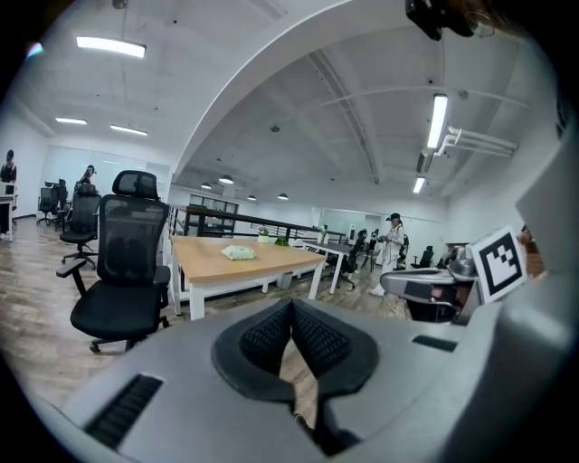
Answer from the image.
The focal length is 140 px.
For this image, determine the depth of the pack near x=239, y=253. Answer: 74 cm
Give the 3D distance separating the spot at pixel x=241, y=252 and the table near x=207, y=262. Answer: 20 cm
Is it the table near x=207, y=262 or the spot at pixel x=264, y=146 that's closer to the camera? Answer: the table near x=207, y=262
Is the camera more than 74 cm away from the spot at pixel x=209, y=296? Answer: yes
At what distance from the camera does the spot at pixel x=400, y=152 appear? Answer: 283 cm
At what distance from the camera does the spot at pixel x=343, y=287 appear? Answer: 249 cm
